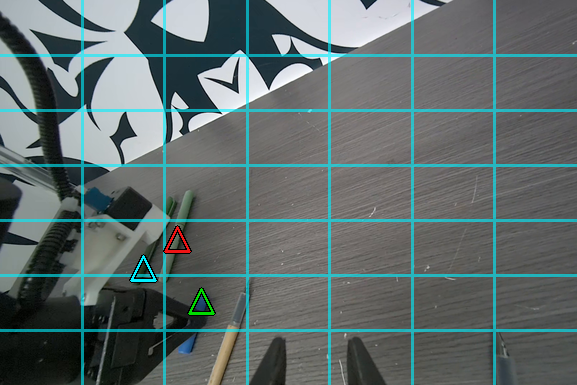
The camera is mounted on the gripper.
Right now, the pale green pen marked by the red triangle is 33.0 cm from the gripper tips.
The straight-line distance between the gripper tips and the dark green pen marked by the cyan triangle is 36.5 cm.
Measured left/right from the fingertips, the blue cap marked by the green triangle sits 13.1 cm to the left.
